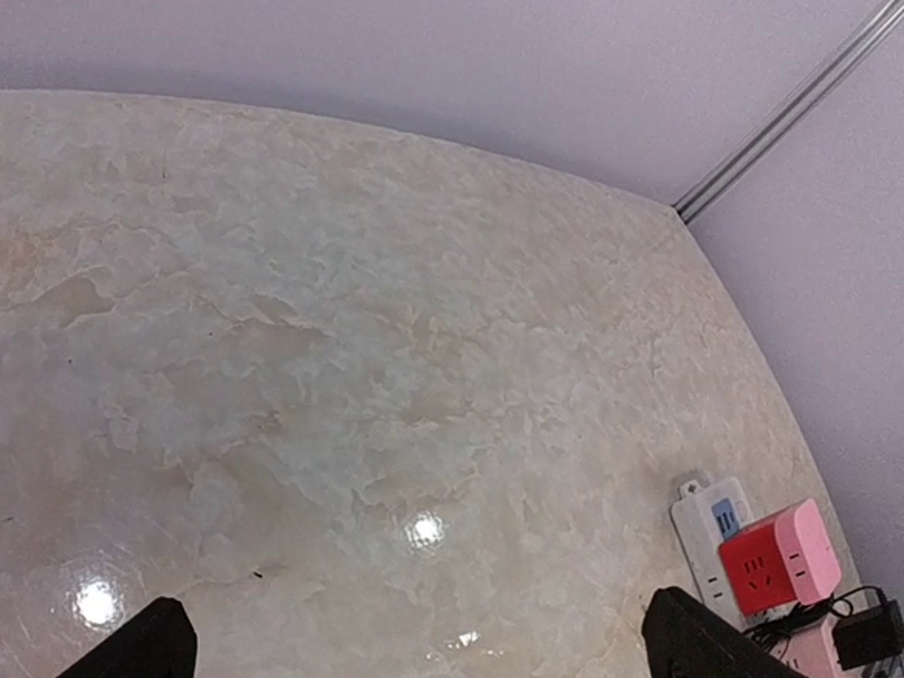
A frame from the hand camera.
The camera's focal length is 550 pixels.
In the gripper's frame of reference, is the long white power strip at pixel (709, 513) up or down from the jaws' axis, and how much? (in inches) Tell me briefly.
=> Move the gripper 7 inches down.
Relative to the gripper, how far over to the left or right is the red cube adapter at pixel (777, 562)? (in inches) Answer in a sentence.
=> Measured left/right from the fingertips, the red cube adapter at pixel (777, 562) sits 10 inches right.
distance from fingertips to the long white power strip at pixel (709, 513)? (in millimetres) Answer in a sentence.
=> Right now, the long white power strip at pixel (709, 513) is 351 millimetres from the gripper tips.
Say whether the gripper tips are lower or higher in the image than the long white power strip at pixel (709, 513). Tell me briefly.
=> In the image, the gripper tips appear lower than the long white power strip at pixel (709, 513).
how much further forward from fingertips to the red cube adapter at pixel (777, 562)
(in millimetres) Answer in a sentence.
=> The forward distance from the fingertips along the gripper's pointing direction to the red cube adapter at pixel (777, 562) is 139 millimetres.
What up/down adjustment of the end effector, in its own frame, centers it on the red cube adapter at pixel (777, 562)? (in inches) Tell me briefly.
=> Go 6 inches down.
